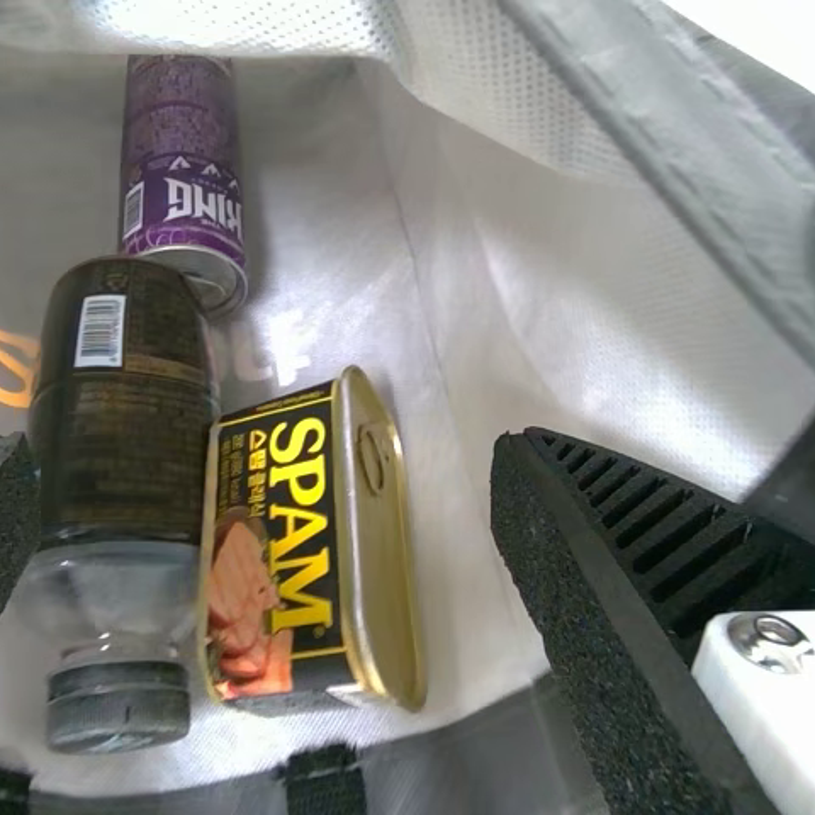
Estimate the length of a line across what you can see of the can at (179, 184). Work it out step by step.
True span ~ 4.7 cm
Edge pixels: (121, 188), (238, 182)
Span in the image = sqrt((238 - 121)**2 + (188 - 182)**2) = 117 px
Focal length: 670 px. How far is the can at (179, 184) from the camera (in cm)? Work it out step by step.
Depth = focal length * true span / span in the image = 670 * 4.7 / 117 = 26.9 cm
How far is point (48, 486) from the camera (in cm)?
19.3
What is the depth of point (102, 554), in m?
0.186
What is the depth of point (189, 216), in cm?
25.5
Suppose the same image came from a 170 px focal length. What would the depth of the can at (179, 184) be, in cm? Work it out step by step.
Depth = focal length * true span / span in the image = 170 * 4.7 / 117 = 6.8 cm
